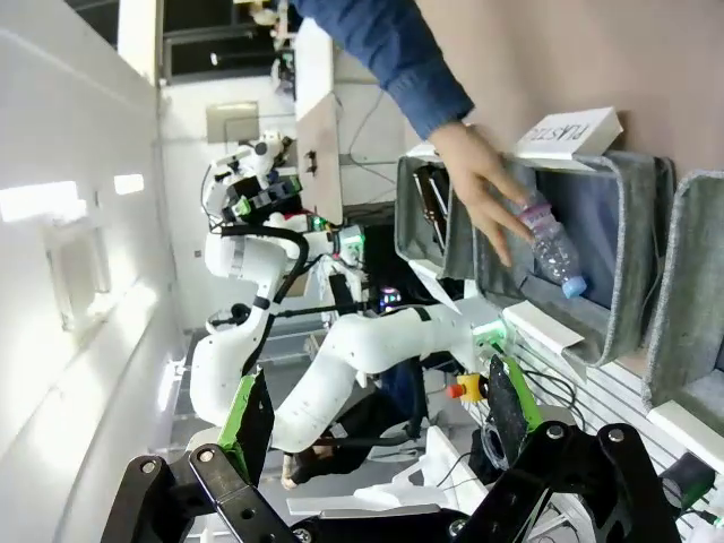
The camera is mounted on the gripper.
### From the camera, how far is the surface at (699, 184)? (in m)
0.225 m.

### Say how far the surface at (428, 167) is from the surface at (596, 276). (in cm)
37.9 cm.

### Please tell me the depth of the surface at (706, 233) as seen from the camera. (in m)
0.249 m.

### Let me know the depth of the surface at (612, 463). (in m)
0.082 m.

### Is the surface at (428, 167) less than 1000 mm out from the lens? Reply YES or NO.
YES.

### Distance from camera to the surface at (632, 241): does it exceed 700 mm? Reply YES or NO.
NO.

